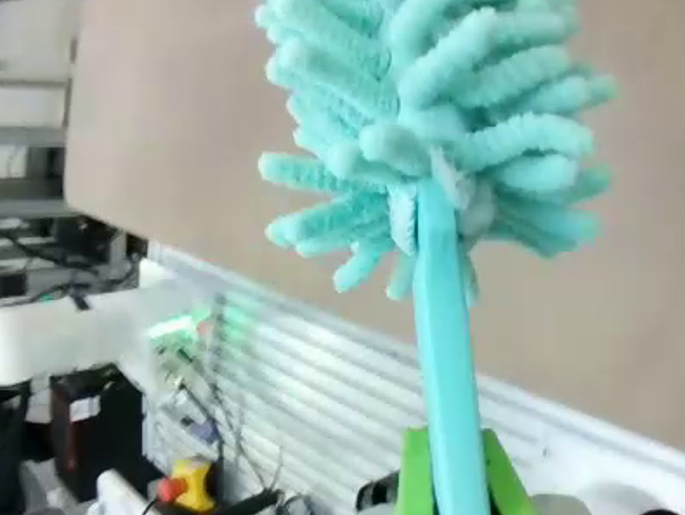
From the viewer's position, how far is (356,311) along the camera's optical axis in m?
0.602

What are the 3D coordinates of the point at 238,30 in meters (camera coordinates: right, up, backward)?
(-0.123, 0.266, -0.702)

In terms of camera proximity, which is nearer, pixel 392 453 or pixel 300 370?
pixel 392 453

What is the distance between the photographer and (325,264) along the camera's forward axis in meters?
0.625

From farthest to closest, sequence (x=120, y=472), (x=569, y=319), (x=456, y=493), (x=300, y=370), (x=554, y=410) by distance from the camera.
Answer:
(x=120, y=472) → (x=300, y=370) → (x=554, y=410) → (x=569, y=319) → (x=456, y=493)

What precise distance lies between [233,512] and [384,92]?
0.692 meters

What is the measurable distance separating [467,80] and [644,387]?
363mm

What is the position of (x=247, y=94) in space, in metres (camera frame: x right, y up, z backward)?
(-0.109, 0.186, -0.700)

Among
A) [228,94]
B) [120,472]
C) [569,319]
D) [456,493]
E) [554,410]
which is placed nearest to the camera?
[456,493]

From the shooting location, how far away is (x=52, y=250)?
240.1 cm

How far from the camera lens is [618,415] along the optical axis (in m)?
0.428

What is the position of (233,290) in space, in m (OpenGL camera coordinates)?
(-0.167, -0.049, -0.950)

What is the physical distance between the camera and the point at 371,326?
58.9cm

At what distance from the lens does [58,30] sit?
10.368 feet

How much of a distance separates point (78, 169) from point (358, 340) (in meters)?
0.602

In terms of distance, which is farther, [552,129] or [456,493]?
[552,129]

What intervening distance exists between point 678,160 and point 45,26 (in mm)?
3727

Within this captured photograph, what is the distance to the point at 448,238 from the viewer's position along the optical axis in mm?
131

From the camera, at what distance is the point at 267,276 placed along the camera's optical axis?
27.22 inches

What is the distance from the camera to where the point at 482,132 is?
135mm

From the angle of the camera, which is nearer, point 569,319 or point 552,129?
point 552,129

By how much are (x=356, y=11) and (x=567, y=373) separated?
1.255 feet

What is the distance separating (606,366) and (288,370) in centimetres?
52.2
